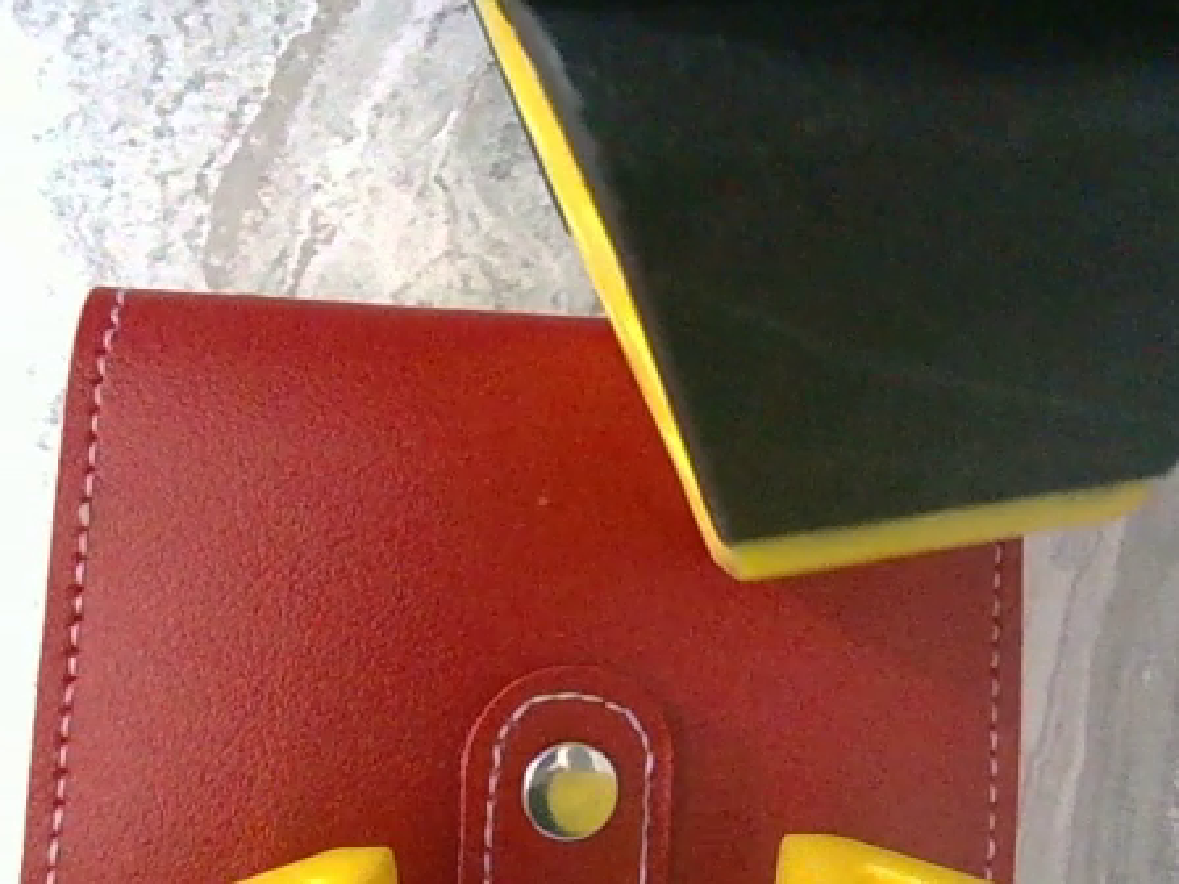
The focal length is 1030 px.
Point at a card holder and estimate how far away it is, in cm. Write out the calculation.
Location: (309, 606)
Opposite edges: (44, 659), (1017, 735)
Apparent span = √((1017 - 44)² + (735 - 659)²) = 976 px
Physical span ≈ 9.8 cm
Distance from the camera = focal length · physical span / apparent span = 1030 · 9.8 / 976 = 10.3 cm
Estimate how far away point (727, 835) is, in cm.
10.3
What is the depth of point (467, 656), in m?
0.100
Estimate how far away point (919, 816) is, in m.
0.106
